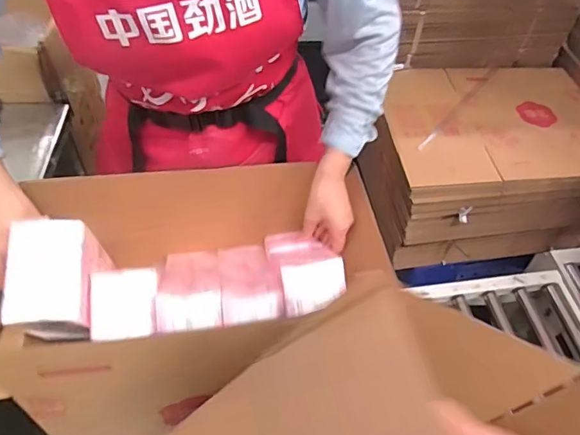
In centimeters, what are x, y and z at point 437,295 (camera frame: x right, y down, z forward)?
(34.2, 17.9, 111.8)

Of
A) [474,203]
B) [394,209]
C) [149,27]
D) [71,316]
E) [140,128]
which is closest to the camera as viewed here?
[149,27]

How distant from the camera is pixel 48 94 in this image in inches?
39.19

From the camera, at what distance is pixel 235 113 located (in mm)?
709

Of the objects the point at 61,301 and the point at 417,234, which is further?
the point at 417,234

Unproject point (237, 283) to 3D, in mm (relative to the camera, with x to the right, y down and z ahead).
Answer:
(-74, 96, 730)

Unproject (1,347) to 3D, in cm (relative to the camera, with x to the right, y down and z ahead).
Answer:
(-38.8, 17.6, 70.0)

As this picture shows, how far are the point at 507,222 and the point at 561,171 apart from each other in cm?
22.1

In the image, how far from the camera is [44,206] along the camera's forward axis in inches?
30.72

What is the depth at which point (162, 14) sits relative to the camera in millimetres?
520

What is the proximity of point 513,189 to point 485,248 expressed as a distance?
26.2 centimetres

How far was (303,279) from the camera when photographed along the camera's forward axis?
2.220 ft

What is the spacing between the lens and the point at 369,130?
2.330 feet

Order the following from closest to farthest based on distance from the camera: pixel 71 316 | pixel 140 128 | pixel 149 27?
pixel 149 27, pixel 71 316, pixel 140 128

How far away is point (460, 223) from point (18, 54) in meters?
1.167

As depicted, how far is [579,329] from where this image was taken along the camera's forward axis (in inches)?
42.23

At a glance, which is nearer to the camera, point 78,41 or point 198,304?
point 78,41

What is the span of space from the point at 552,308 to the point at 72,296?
41.69 inches

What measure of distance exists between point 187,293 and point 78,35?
346 mm

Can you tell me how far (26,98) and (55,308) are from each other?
1.757ft

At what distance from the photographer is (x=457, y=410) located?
342 millimetres

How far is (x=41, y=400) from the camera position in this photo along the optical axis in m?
0.688

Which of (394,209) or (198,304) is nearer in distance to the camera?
(198,304)
